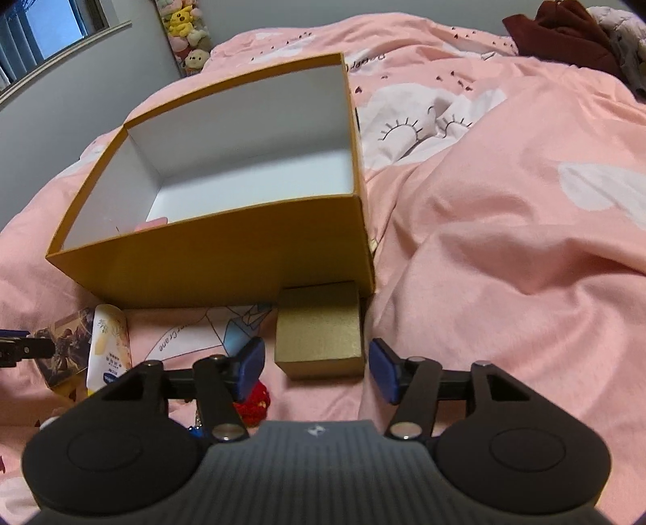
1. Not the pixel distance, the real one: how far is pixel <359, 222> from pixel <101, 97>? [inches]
Around 66.2 in
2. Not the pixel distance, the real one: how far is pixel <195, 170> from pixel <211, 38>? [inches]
Around 74.7 in
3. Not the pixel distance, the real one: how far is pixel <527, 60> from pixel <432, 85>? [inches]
Around 13.7 in
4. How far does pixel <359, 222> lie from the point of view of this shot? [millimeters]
Around 163 mm
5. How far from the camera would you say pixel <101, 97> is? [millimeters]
Around 1035 mm
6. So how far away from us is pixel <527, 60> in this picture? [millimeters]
Around 393 mm
